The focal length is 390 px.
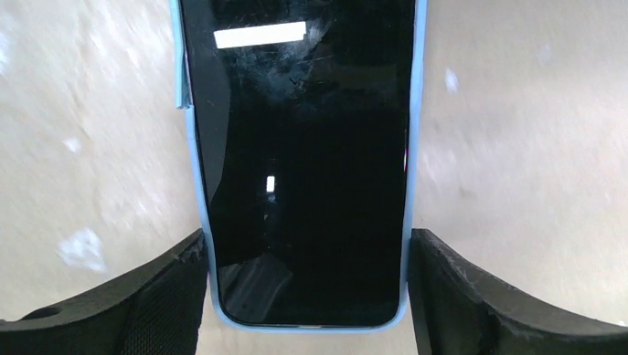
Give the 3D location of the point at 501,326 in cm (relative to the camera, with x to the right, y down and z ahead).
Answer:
(3.4, 2.7, 6.9)

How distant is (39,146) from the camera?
0.137 m

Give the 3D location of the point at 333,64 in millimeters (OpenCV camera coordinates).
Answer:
(6, -33, 115)

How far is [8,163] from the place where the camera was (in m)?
0.139

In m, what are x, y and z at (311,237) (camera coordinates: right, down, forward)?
(-0.001, 0.020, 0.134)

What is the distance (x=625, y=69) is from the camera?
143 millimetres

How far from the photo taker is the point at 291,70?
0.115 metres

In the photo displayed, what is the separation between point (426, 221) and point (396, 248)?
3.2 cm

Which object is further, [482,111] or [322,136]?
[482,111]

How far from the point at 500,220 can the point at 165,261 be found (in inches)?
5.17

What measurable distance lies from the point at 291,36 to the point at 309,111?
0.022 metres

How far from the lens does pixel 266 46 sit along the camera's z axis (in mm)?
113

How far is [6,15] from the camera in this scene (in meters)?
0.123

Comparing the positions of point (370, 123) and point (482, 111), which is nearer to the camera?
point (370, 123)

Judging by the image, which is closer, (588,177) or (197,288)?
(197,288)

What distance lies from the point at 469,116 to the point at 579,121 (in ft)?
0.156

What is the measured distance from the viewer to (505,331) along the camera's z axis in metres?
0.067

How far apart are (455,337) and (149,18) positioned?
0.422 feet

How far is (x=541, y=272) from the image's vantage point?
0.175 m

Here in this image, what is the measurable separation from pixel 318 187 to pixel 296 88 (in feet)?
0.106

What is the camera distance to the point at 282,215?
0.131 meters
